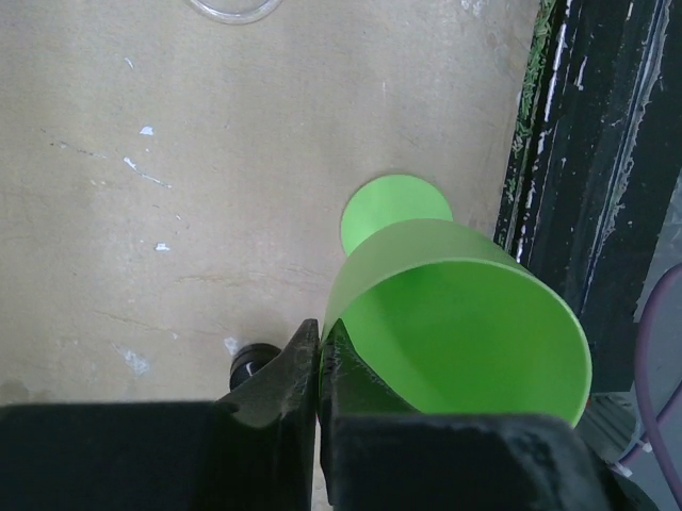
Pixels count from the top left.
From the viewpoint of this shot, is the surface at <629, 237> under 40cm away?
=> Yes.
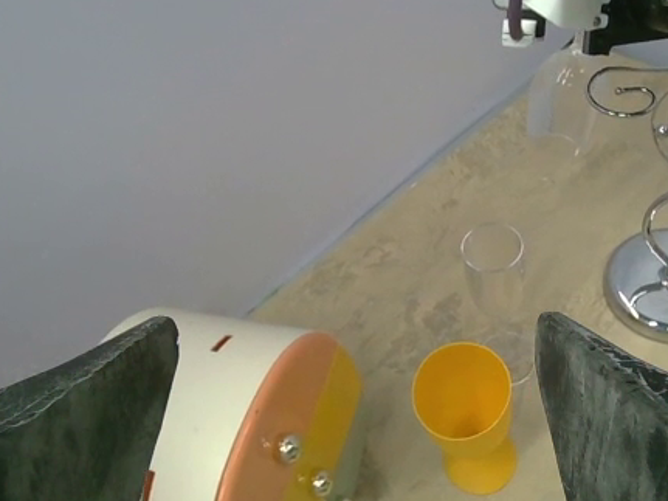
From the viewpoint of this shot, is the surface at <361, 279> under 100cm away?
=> Yes.
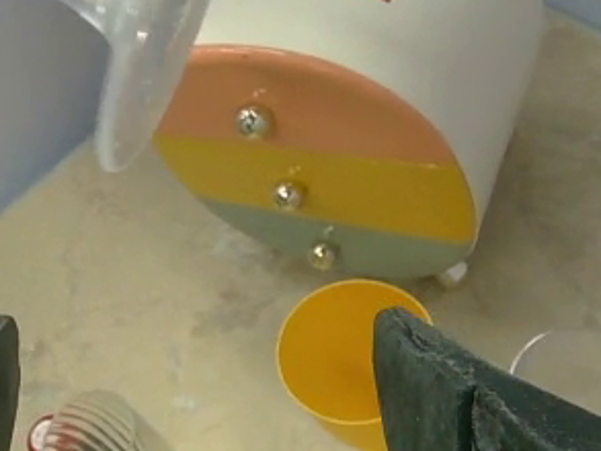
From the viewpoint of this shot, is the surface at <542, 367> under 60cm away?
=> Yes.
